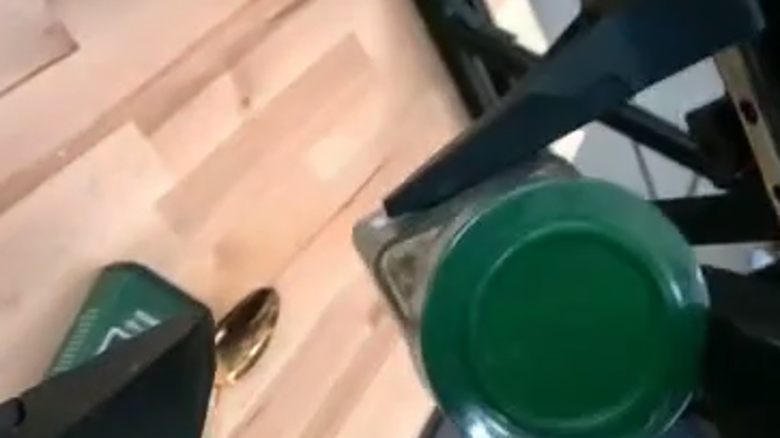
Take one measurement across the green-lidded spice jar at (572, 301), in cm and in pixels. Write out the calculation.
Physical size ≈ 4.3 cm
Endpoints: (424, 375), (687, 244)
Apparent size = √((687 − 424)² + (375 − 244)²) = 294 px
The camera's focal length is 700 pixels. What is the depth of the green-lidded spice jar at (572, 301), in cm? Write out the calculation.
Depth = focal length × physical size / apparent size = 700 × 4.3 / 294 = 10.2 cm
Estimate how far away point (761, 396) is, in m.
0.090
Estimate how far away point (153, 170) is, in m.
0.389
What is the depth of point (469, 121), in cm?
63.0
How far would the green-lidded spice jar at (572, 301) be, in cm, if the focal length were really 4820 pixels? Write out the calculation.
Depth = focal length × physical size / apparent size = 4820 × 4.3 / 294 = 70.5 cm
